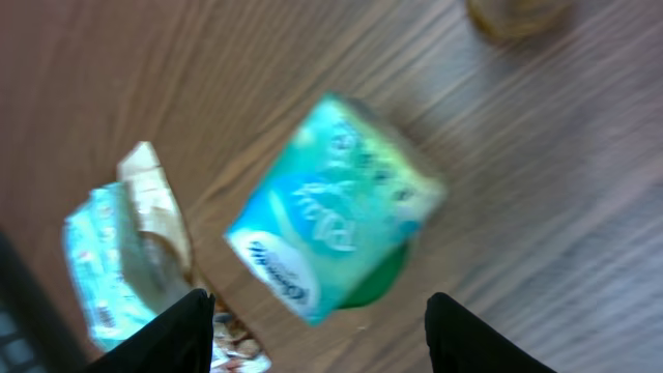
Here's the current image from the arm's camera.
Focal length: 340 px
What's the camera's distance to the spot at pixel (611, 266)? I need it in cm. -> Approximately 18.0 centimeters.
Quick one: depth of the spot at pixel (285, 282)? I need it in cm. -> It's about 12.4 centimeters away.
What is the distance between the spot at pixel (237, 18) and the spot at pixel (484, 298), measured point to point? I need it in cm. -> 25.2 centimeters
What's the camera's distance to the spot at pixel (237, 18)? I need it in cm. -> About 23.8 centimeters from the camera.
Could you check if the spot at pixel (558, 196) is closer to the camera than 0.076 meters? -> no
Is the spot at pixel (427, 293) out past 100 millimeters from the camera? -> yes
